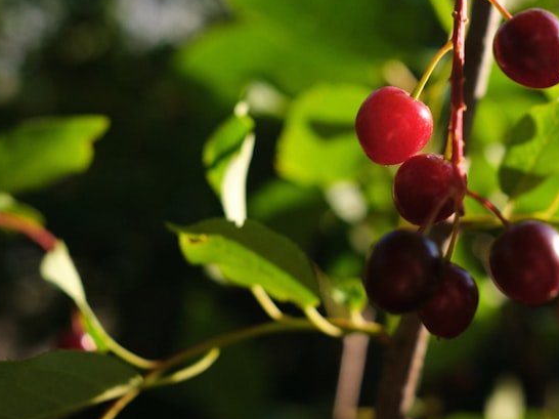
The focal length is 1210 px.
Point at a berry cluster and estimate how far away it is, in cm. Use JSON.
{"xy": [444, 194], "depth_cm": 13.9}
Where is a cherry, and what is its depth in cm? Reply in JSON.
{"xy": [529, 262], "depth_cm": 13.6}
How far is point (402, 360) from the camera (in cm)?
16.0
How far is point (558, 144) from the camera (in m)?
0.161
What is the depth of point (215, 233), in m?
0.147
